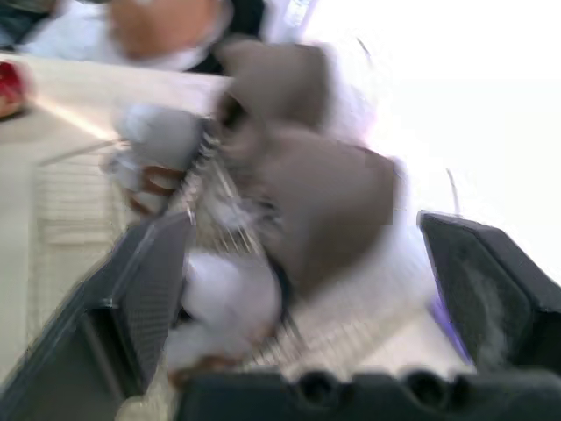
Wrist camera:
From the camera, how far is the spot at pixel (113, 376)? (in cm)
6.6 cm
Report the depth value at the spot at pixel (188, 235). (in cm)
10.7 cm
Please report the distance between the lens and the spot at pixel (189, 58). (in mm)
976 mm
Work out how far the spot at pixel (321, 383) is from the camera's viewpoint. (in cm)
5.1 cm
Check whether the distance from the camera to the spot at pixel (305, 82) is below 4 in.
no
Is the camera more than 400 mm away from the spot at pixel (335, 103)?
no
